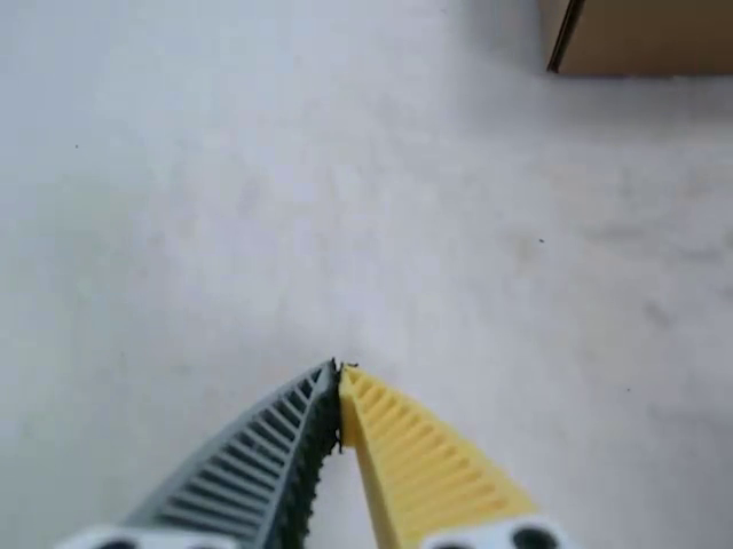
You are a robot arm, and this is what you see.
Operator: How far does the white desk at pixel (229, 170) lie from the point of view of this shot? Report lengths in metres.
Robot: 0.196 metres
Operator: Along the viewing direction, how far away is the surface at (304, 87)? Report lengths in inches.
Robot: 8.2 inches
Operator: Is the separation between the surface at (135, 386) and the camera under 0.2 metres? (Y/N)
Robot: Y
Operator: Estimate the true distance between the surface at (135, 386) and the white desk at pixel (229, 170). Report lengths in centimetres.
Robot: 8.4 centimetres
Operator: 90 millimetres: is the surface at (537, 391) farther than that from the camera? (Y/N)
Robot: Y
